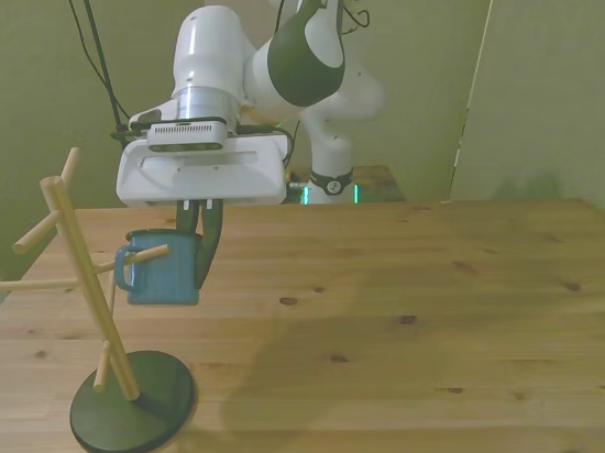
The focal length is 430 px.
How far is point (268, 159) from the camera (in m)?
0.495
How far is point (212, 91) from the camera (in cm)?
50.1
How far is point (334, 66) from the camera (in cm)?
50.5
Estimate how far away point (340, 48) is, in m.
0.518
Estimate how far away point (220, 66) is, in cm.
51.6
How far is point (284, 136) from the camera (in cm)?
51.6
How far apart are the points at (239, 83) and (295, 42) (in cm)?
9.2
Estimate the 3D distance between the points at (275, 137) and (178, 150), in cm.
11.6
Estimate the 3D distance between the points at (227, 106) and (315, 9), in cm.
16.0
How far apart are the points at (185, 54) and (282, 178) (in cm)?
19.3
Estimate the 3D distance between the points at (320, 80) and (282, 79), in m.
0.045
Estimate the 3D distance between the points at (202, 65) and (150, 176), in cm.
14.5
